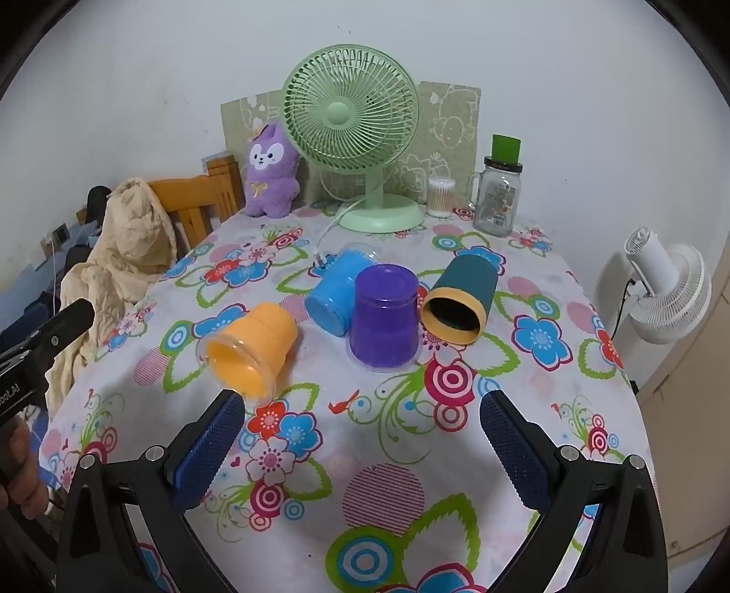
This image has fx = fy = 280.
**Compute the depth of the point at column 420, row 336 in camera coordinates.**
Close to 11.3 inches.

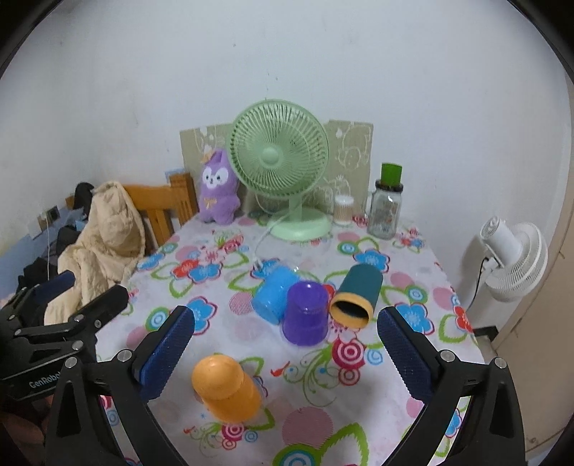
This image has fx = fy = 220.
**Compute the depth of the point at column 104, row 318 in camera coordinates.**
Close to 3.9 inches.

